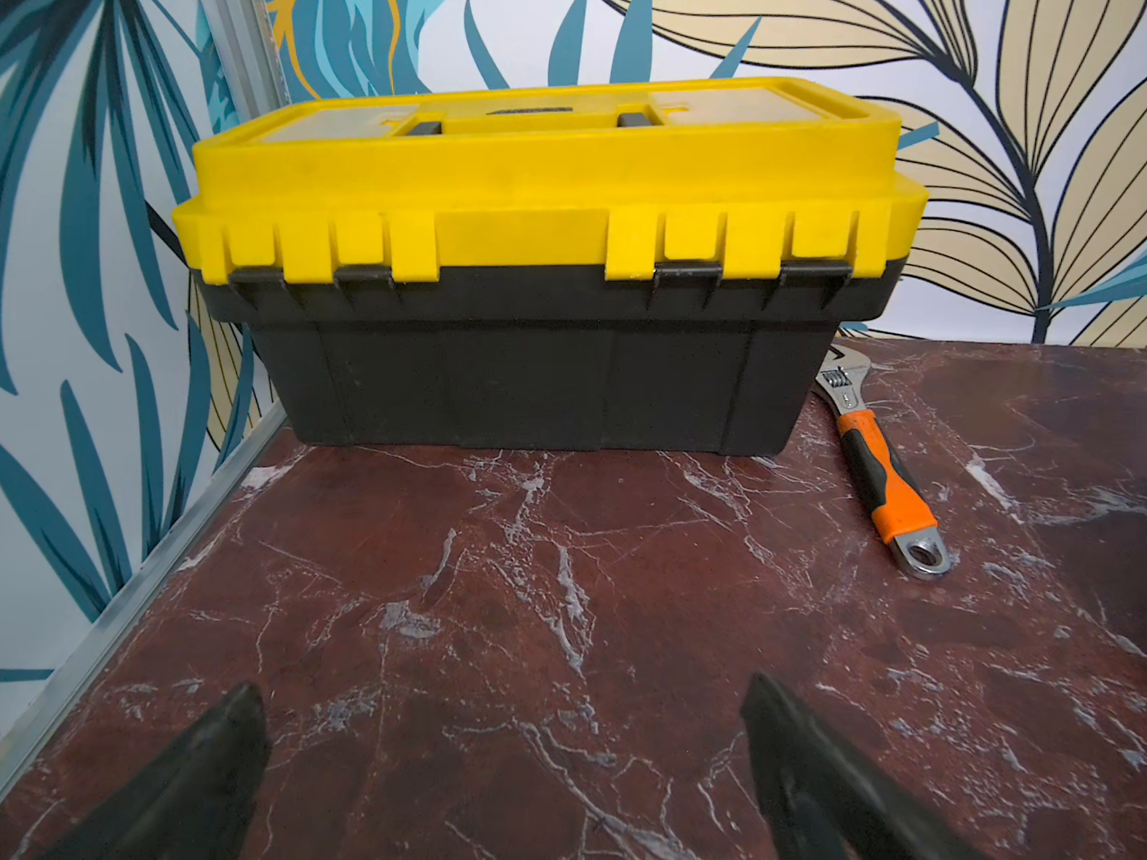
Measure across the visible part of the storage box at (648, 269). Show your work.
Physical size ≈ 33.7 cm
Opposite edges: (201, 285), (901, 261)
Size in the image = √((901 − 201)² + (285 − 261)²) = 700 px
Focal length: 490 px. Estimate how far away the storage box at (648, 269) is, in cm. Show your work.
Depth = focal length × physical size ÷ size in the image = 490 × 33.7 ÷ 700 = 23.6 cm
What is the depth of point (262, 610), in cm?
25.6
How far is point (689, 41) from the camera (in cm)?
35.3
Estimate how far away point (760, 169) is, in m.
0.213
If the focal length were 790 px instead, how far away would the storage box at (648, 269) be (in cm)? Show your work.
Depth = focal length × physical size ÷ size in the image = 790 × 33.7 ÷ 700 = 38.0 cm
